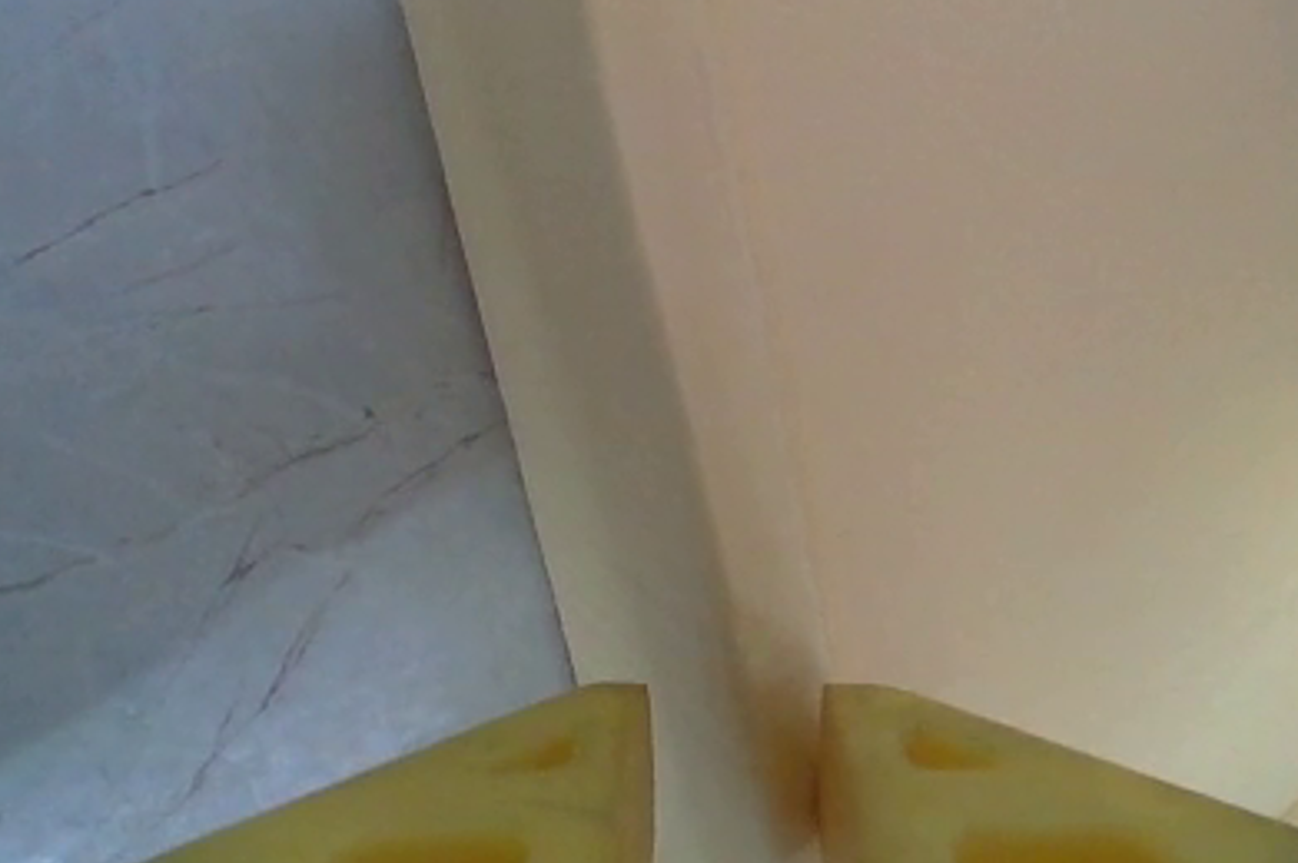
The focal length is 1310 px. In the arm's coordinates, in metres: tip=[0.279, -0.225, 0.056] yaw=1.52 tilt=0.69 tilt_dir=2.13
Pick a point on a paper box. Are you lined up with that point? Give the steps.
Paper box: pixel (1176, 293)
Where the gripper would land if lowered straight down: (733, 755)
Gap right in the picture ≈ 0.044 m
Gap up in the picture ≈ 0.030 m
Picture right, in the arm's axes = (cos(yaw), sin(yaw)) = (cos(1.52), sin(1.52)) = (0.051, 0.999)
Picture up, in the arm's axes = (-sin(yaw), cos(yaw)) = (-0.999, 0.051)
Move = gap right × picture right + gap up × picture up = 0.044 × (0.051, 0.999) + 0.030 × (-0.999, 0.051) = (-0.028, 0.045) m
Goal = tip + move = (0.279, -0.225) + (-0.028, 0.045) = (0.251, -0.180) m
Distance to move = √((-0.028)² + 0.045²) = 0.053 m
Lined up (within 0.02 m)? 0.053 ≥ 0.02, so no
